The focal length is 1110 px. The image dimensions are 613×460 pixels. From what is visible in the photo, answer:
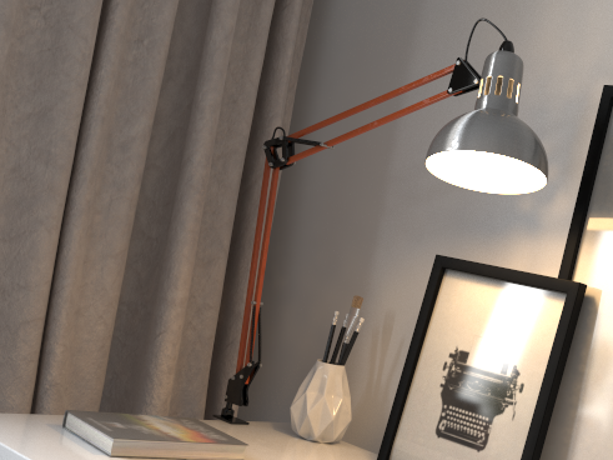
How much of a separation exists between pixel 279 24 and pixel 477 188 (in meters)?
0.61

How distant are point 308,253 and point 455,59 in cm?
45

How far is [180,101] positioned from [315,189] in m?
0.30

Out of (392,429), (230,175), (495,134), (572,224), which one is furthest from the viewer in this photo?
(230,175)

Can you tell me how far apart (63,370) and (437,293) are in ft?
1.95

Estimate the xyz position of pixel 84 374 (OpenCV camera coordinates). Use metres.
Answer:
(-0.35, 0.23, 1.79)

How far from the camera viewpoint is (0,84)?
1.62 m

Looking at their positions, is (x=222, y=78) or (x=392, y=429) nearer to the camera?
(x=392, y=429)

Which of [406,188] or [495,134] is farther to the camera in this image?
[406,188]

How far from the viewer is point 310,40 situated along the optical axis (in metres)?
2.10

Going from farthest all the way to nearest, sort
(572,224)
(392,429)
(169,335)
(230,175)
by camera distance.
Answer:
(230,175) > (169,335) > (392,429) > (572,224)

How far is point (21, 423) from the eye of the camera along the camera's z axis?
1.50 metres

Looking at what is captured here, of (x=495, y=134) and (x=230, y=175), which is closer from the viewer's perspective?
(x=495, y=134)

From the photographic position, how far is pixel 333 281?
1.96 meters

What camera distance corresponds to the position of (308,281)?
2004mm

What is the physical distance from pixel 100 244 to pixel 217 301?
25 centimetres

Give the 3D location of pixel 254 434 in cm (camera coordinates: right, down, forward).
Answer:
(-8, 32, 174)

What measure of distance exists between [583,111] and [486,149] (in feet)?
1.00

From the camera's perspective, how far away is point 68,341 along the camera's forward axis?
1748 mm

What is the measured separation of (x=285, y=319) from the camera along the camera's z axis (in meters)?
2.03

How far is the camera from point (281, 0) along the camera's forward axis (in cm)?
200

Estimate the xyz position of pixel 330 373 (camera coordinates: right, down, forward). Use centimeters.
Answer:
(4, 23, 178)

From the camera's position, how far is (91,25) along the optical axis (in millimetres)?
1715
